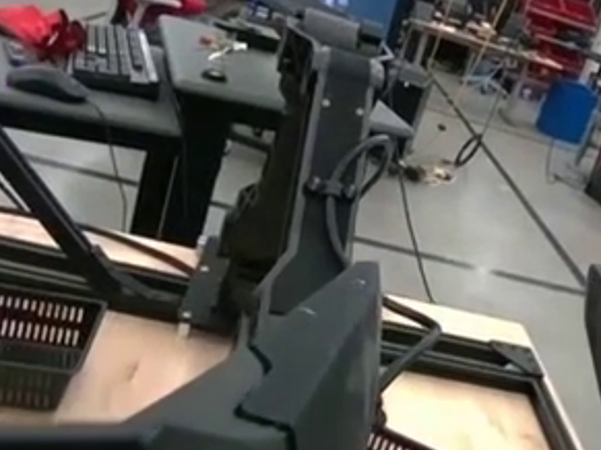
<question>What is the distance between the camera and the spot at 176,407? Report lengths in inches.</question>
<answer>approximately 3 in</answer>
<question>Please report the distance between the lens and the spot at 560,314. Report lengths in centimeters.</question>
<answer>approximately 315 cm</answer>
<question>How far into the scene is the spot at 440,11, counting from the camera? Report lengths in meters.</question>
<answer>approximately 5.34 m</answer>
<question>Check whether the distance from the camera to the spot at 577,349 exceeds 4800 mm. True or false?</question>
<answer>false</answer>
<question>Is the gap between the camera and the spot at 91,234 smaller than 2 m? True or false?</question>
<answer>true</answer>
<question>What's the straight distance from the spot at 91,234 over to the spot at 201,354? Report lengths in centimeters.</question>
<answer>approximately 26 cm</answer>
